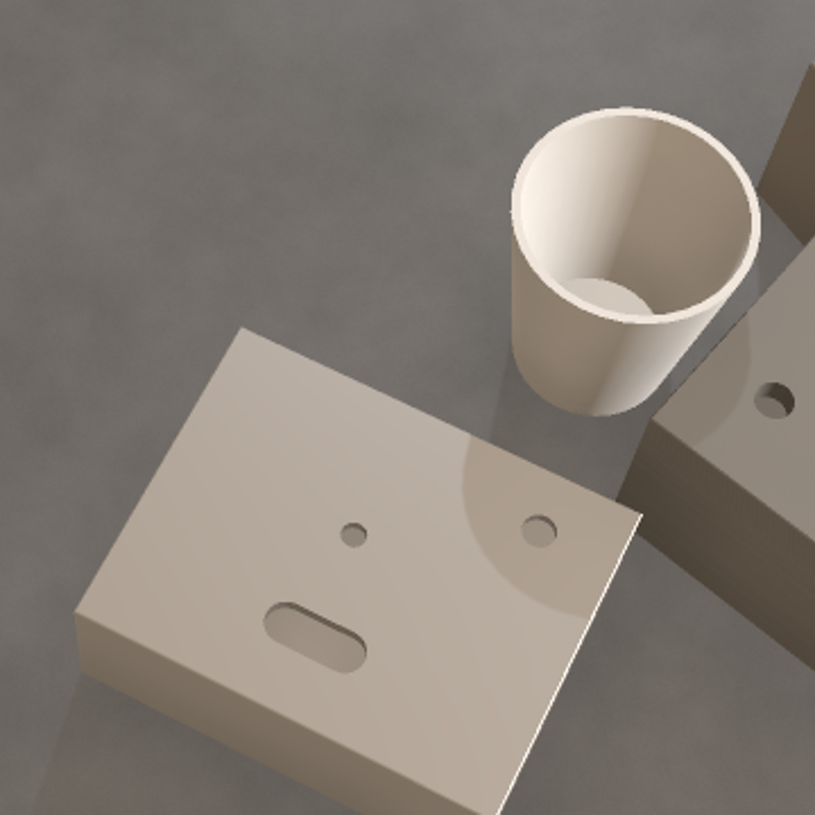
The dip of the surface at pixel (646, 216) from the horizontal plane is 82°.
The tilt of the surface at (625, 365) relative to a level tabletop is 83°.
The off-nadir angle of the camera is 26°.
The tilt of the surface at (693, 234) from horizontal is 82°.
